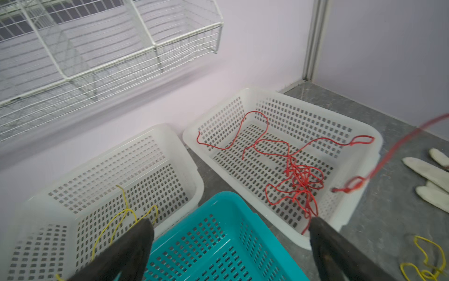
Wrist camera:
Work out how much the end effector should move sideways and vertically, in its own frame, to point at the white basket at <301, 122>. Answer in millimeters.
194 right / 58 down
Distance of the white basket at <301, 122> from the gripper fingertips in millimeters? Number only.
372
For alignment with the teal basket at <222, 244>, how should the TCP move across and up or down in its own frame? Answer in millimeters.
8 left / 222 down
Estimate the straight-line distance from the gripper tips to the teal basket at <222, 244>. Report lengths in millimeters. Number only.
256
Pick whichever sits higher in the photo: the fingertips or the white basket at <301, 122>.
the white basket at <301, 122>
